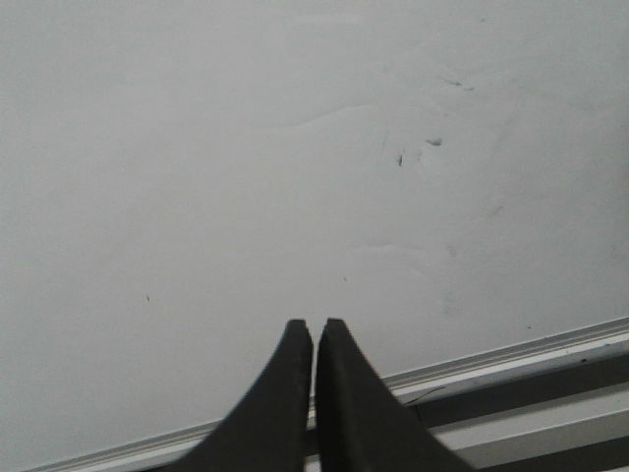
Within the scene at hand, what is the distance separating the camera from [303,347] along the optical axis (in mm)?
96

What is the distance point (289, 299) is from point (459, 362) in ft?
0.325

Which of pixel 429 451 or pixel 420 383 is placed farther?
pixel 420 383

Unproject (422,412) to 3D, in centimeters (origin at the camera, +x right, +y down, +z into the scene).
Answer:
(6.2, 11.3, 28.1)

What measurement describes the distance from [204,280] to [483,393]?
0.545 ft

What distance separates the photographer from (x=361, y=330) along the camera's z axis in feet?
0.854

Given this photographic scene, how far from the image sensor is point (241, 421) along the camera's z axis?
0.236ft

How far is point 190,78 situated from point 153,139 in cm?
3.4

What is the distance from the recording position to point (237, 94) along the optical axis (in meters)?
0.221

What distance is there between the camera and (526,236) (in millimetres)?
238

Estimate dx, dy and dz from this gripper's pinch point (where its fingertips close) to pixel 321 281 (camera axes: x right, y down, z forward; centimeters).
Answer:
(0.4, 0.1, 13.5)

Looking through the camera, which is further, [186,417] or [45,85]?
[186,417]

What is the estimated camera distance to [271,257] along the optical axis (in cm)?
24.7

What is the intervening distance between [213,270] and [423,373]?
0.418 ft

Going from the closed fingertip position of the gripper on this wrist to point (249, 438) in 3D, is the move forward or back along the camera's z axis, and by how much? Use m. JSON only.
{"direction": "back", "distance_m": 0.049}

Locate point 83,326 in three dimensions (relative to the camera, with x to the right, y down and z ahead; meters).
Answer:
(-0.126, 0.060, 0.265)

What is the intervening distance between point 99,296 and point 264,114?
0.433 ft

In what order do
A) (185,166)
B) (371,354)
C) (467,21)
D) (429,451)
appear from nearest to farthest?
(429,451) < (467,21) < (185,166) < (371,354)

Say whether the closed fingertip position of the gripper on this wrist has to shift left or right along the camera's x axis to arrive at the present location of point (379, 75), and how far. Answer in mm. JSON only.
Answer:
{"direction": "right", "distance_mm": 29}

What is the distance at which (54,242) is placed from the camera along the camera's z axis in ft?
0.817

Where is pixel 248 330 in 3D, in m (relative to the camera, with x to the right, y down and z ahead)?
(-0.036, 0.062, 0.263)

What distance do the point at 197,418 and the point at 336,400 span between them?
23.4 cm

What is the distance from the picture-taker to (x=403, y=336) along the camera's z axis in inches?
10.26

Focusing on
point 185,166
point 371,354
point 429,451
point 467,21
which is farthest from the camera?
point 371,354

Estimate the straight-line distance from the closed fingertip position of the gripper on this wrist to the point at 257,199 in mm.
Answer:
131

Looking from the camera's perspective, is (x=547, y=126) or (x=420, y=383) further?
(x=420, y=383)

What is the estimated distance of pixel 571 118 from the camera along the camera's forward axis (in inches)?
8.58
